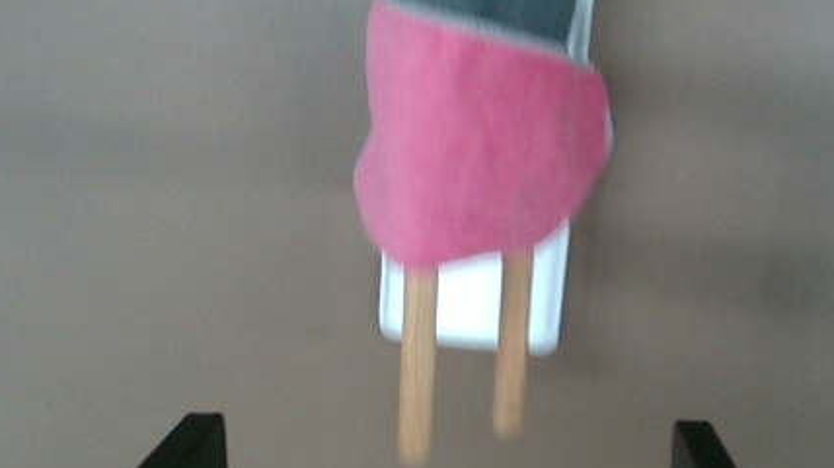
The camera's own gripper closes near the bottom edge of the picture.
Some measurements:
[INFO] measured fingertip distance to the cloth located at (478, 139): 5.9 in
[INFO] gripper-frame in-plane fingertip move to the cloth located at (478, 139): right 0.1 in, then up 2.6 in
